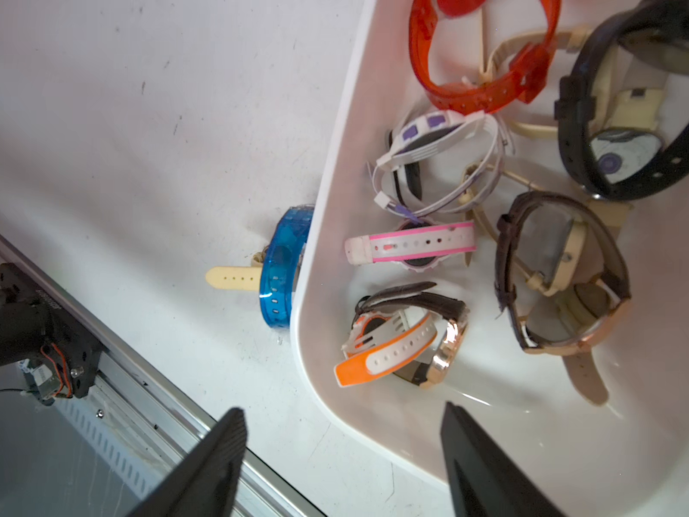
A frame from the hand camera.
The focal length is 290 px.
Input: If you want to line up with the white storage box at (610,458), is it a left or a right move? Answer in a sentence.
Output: In this image, the white storage box at (610,458) sits on the gripper's right.
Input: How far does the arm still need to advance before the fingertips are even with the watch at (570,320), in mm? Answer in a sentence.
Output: The forward distance from the fingertips along the approach axis to the watch at (570,320) is 54mm.
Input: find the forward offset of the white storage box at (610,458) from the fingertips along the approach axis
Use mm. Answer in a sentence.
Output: The axial distance from the jaws to the white storage box at (610,458) is 15mm.
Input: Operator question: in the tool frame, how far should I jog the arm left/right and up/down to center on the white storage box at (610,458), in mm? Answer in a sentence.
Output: The alignment correction needed for the white storage box at (610,458) in the end effector's frame is 114mm right and 42mm down.
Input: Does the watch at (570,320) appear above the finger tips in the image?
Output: Yes.
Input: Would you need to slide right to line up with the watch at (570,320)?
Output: Yes.
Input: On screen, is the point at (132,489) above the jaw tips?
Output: No.
